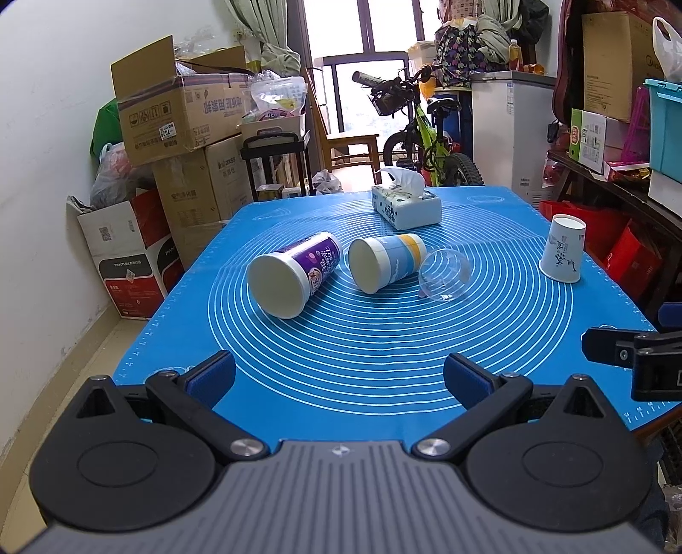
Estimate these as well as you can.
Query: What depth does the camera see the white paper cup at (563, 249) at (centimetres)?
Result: About 35 cm.
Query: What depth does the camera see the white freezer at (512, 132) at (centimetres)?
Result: About 127 cm.
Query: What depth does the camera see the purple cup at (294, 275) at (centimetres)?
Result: About 34 cm.
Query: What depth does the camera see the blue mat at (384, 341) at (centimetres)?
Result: About 33 cm.
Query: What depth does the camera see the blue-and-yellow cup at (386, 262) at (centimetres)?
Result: About 37 cm.
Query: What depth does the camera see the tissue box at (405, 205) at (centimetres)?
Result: About 53 cm.
